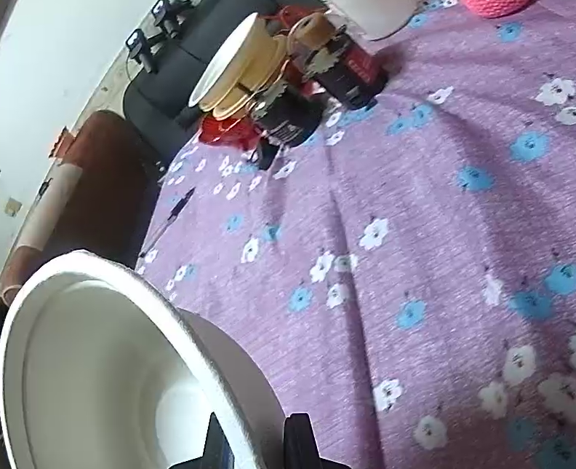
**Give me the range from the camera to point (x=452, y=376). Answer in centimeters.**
19.7

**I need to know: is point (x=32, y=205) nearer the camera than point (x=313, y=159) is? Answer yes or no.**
No

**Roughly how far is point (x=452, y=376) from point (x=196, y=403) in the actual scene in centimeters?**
12.2

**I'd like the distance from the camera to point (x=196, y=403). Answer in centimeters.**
15.1

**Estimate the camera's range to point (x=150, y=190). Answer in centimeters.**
176.2

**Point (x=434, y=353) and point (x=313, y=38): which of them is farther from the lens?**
point (x=313, y=38)

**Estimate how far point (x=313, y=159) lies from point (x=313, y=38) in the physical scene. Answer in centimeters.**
11.3

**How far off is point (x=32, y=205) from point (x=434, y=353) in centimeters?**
270.2

